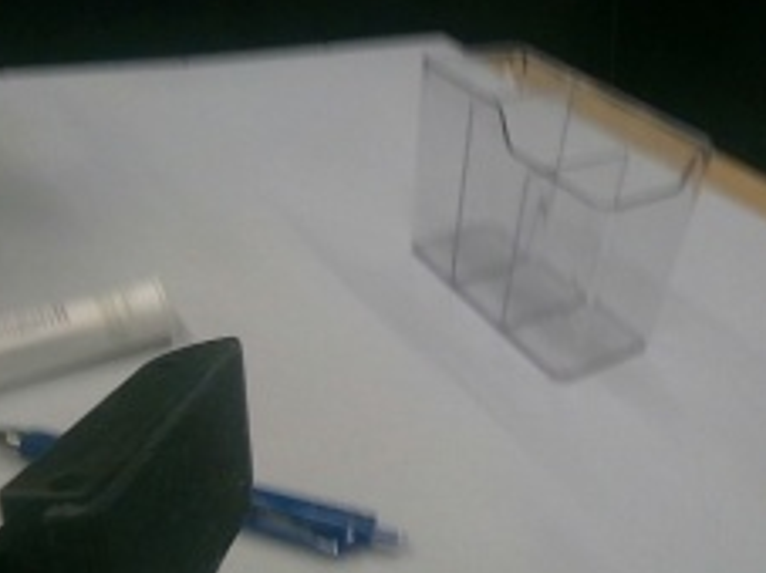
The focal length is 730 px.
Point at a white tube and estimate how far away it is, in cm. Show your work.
Location: (35, 342)
Endpoints: (32, 306), (51, 371)
Apparent size = √((51 − 32)² + (371 − 306)²) = 68 px
Actual size ≈ 2.6 cm
Depth = focal length × actual size ÷ apparent size = 730 × 2.6 ÷ 68 = 27.9 cm
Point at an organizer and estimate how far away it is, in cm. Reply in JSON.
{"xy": [595, 230], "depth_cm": 26.7}
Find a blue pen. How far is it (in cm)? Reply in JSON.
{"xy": [308, 524], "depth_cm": 23.4}
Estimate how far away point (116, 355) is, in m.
0.299
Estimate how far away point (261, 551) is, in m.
0.233
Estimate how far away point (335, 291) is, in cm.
35.6
